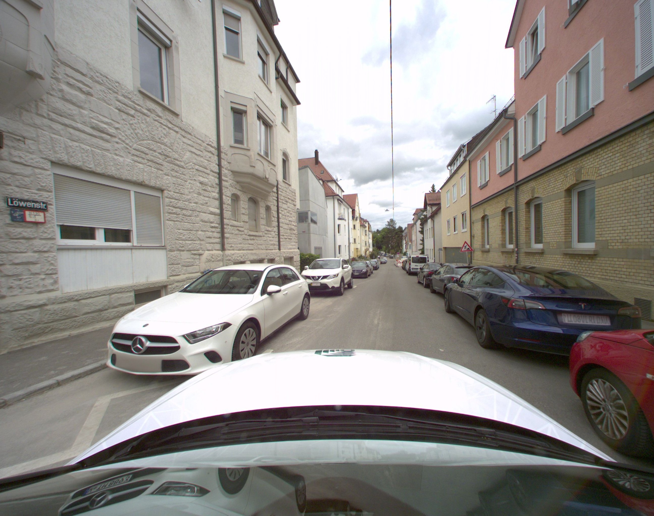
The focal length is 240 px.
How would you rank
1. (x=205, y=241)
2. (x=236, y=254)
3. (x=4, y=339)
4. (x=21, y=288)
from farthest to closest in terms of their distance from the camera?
1. (x=236, y=254)
2. (x=205, y=241)
3. (x=21, y=288)
4. (x=4, y=339)

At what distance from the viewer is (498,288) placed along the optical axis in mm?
4213

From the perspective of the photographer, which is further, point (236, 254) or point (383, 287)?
point (383, 287)

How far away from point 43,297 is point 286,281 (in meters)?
4.17

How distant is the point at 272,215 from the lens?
1270 cm

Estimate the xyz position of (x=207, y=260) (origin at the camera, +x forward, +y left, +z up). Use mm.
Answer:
(8099, 4122, -135)

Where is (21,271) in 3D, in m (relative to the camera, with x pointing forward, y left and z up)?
(4.02, 5.10, -0.24)

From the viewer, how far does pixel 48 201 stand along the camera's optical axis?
4354mm

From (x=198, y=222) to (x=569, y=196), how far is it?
39.2 feet

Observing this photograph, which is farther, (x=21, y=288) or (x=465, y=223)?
(x=465, y=223)

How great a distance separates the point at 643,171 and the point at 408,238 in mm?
75065

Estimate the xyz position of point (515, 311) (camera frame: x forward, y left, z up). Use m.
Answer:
(3.62, -2.72, -0.81)

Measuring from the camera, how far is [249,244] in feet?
34.6

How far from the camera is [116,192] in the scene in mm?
5574

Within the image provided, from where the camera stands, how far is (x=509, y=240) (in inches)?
485

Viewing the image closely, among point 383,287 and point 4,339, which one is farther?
point 383,287

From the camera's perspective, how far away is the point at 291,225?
49.7 feet

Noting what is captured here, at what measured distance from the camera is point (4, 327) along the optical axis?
376cm

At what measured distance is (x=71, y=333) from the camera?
4.59 metres

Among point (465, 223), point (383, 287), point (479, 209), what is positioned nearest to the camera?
point (383, 287)

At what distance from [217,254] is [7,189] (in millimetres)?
4833

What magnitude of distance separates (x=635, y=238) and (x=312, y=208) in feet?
66.3

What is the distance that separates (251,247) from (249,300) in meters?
7.32
